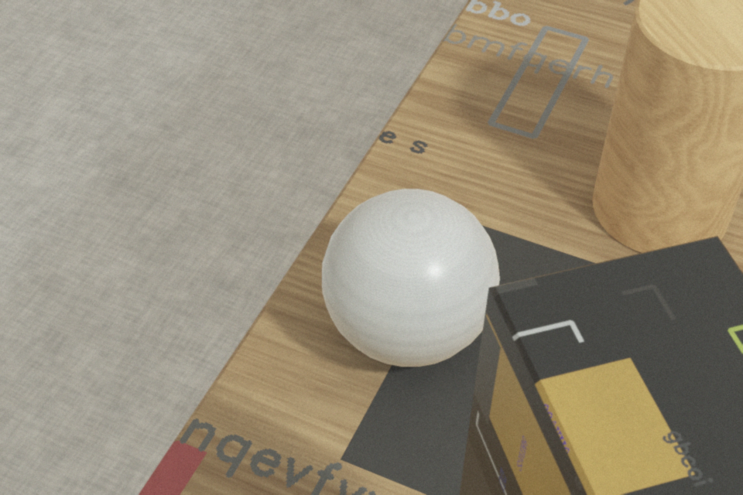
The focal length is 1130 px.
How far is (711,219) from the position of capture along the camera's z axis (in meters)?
0.394

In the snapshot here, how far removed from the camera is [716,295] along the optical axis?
0.180 metres

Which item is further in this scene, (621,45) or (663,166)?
(621,45)

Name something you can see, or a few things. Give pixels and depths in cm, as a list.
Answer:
- ball [409,277]: 33.4 cm

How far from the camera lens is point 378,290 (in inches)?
13.22

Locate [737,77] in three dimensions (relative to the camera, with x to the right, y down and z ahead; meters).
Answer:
(0.112, -0.052, 0.344)

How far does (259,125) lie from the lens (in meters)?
1.562

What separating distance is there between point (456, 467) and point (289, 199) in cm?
113.4

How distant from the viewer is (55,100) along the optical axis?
5.218ft

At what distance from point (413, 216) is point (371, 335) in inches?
1.51

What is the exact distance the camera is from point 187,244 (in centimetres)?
141.4

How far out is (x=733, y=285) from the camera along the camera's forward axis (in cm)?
18.1

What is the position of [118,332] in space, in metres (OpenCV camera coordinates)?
(-0.296, 0.100, 1.320)

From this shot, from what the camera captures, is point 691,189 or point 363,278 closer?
point 363,278

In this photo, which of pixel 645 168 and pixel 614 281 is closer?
pixel 614 281

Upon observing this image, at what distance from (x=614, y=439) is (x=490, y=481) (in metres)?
0.048

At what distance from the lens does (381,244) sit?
0.337 meters

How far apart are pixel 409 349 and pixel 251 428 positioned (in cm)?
5.7
